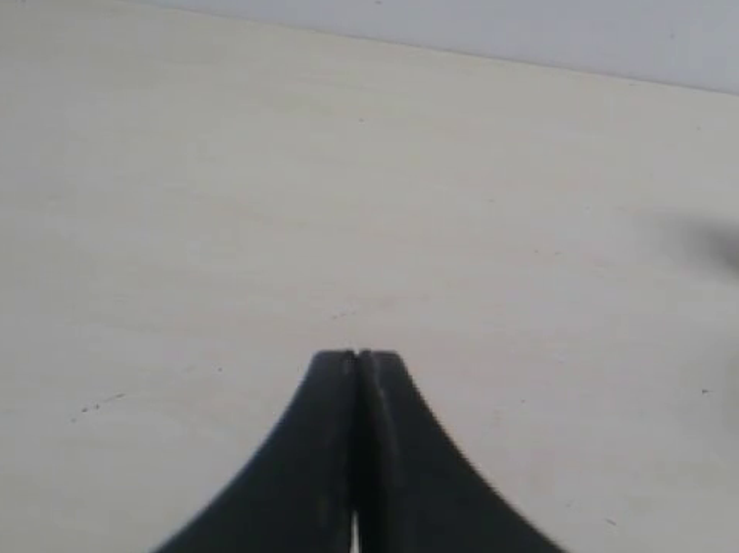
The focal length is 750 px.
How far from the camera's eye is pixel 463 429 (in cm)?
34.4

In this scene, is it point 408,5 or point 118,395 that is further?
point 408,5

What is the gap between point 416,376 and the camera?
363 mm

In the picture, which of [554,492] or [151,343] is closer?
[554,492]

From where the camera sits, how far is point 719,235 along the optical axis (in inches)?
19.19

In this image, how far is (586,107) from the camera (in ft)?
1.976

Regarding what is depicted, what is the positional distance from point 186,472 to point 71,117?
0.290 metres

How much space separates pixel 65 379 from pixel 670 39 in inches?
21.31

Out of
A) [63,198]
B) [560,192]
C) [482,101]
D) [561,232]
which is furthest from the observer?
[482,101]

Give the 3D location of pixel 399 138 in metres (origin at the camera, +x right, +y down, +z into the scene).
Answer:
(0.021, -0.098, 0.529)

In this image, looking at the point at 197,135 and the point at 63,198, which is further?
the point at 197,135

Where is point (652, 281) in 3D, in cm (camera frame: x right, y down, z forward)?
(16.3, 0.2, 44.3)

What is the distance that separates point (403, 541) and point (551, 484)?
0.275m

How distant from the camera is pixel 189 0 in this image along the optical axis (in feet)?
2.104

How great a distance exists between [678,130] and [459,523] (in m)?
0.584

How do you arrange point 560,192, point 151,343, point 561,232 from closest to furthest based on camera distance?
point 151,343, point 561,232, point 560,192

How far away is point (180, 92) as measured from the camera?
21.18 inches

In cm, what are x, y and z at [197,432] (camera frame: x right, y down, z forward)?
(-7.2, 6.5, 32.3)

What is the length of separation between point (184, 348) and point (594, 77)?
45.5 centimetres

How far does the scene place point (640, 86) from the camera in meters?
0.646

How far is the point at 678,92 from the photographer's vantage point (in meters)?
0.645

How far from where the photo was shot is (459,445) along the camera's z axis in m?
0.337

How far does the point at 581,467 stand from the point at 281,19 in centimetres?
46.7
